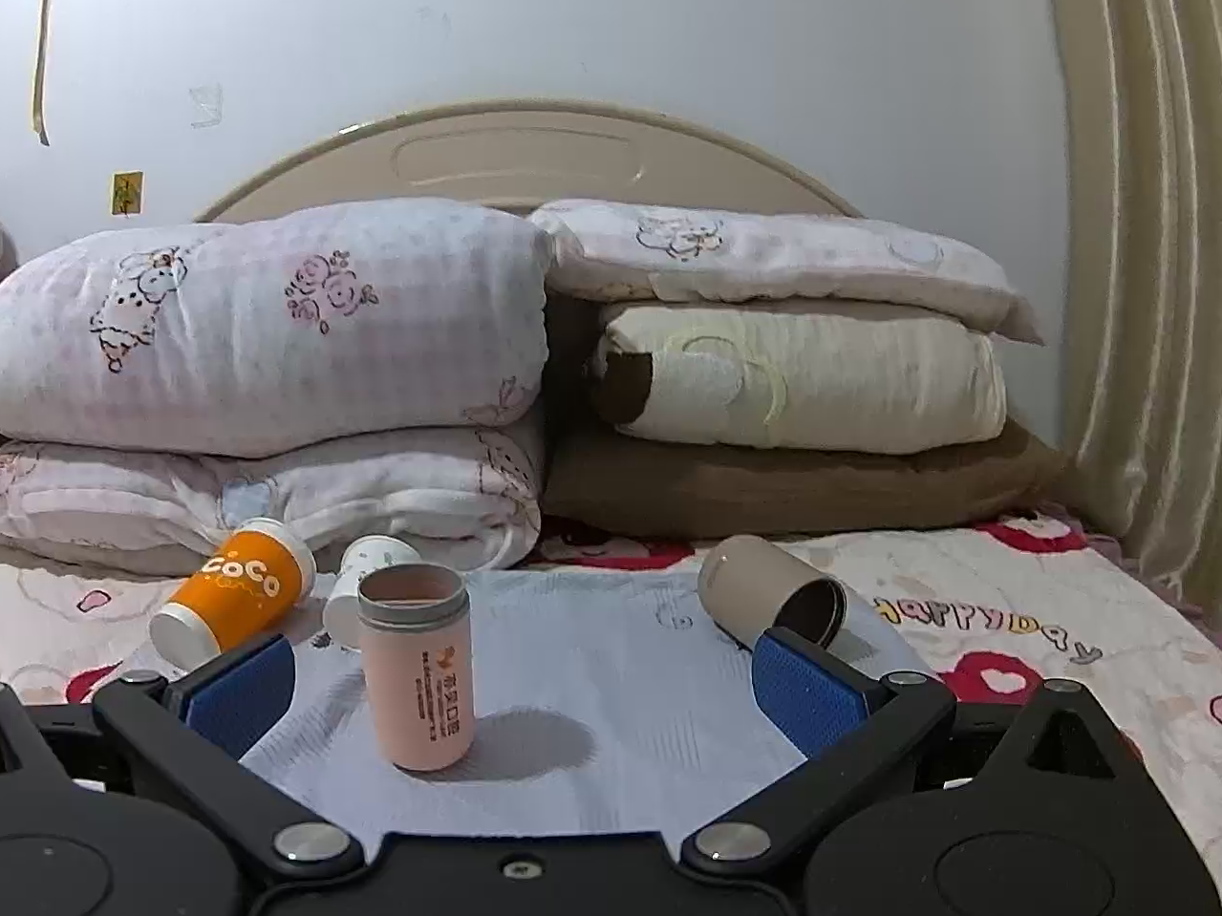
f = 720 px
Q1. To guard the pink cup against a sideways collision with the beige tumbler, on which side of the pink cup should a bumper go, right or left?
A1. right

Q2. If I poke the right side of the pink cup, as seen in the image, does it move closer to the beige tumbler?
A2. no

